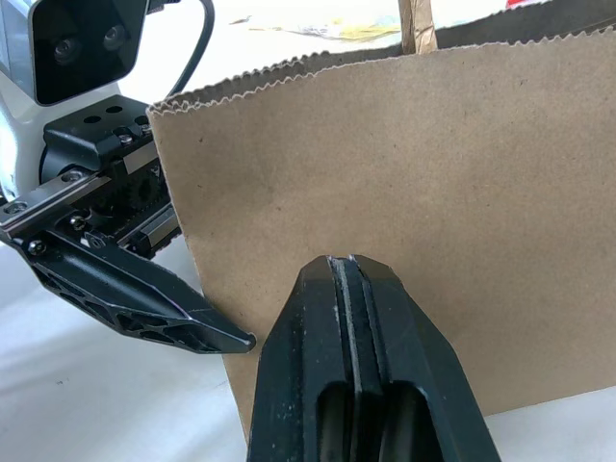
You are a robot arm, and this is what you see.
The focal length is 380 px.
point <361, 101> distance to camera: 8.6 centimetres
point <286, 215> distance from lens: 9.7 centimetres
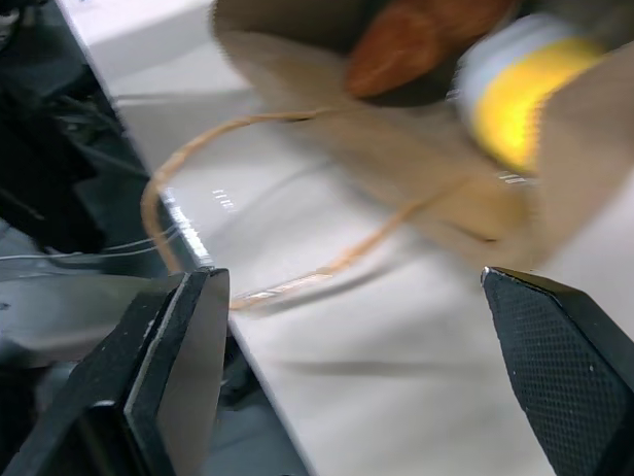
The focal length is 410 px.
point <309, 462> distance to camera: 16.8 centimetres
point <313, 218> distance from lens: 23.4 centimetres
